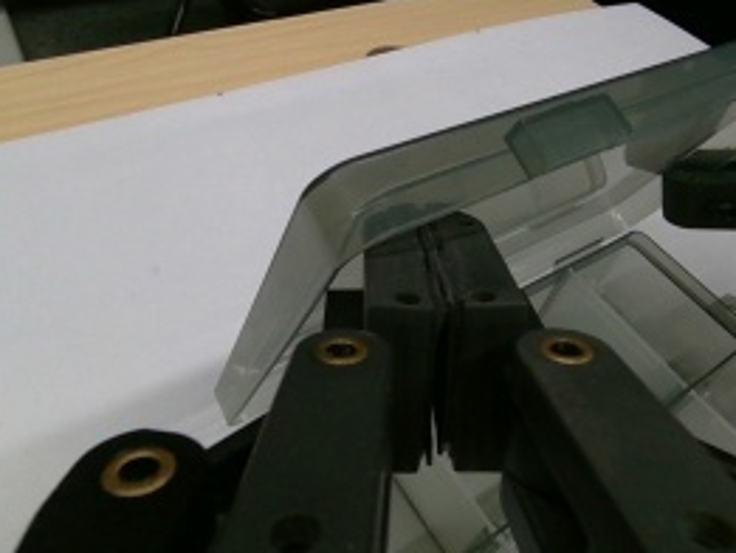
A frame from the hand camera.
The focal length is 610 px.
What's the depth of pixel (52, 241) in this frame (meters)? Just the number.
0.272
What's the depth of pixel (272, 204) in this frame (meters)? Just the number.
0.306
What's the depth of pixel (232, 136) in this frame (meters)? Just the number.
0.333
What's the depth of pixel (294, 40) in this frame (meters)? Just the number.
0.437
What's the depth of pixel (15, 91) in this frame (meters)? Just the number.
0.358
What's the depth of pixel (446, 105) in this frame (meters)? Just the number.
0.380
